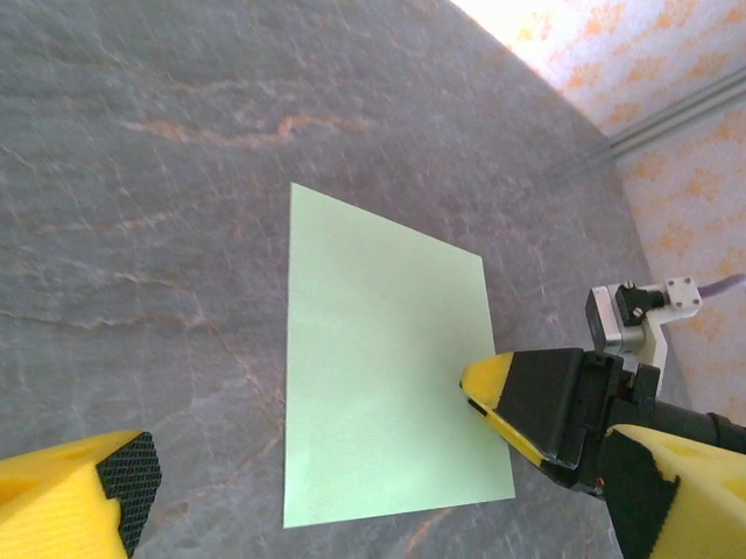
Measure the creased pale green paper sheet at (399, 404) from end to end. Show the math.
Physical span ≈ 18.9 cm
Opposite edges: (399, 225), (399, 512)
Span in pixels = 512 - 225 = 287 px
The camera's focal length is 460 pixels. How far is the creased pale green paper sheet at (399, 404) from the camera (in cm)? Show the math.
Distance = focal length · physical span / span in pixels = 460 · 18.9 / 287 = 30.3 cm
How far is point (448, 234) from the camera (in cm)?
37.6
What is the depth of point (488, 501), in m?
0.307
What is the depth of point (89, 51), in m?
0.223
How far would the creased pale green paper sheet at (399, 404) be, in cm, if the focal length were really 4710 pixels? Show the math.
Distance = focal length · physical span / span in pixels = 4710 · 18.9 / 287 = 310.2 cm
